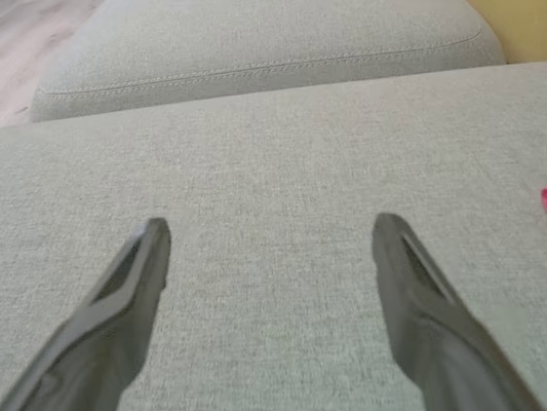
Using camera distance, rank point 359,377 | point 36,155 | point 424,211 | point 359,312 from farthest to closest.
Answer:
1. point 36,155
2. point 424,211
3. point 359,312
4. point 359,377

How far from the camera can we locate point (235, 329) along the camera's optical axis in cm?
19.2

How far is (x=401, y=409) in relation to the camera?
0.163 m

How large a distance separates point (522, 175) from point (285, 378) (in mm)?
161

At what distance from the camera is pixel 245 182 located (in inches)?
10.56

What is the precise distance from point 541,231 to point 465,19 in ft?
1.386

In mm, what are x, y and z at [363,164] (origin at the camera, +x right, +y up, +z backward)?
(49, 22, -274)

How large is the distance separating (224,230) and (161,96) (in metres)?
0.357

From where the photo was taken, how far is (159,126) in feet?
1.148

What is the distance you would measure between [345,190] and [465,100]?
136 millimetres

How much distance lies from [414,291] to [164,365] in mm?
124

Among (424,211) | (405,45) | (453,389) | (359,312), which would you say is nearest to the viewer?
(453,389)

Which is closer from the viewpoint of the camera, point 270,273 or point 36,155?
point 270,273

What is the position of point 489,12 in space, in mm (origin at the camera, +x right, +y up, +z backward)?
(280, 250, -653)

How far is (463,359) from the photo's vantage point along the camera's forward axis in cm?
7.3

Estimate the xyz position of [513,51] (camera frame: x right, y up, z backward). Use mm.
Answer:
(288, 184, -604)

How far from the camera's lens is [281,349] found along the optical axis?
7.22 inches

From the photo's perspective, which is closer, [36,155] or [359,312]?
[359,312]

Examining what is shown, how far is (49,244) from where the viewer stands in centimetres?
24.4

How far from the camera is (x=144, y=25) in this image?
61.8 centimetres

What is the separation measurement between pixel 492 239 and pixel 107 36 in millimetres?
542

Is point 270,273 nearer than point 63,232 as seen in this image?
Yes

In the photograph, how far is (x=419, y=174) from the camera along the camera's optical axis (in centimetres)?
26.0
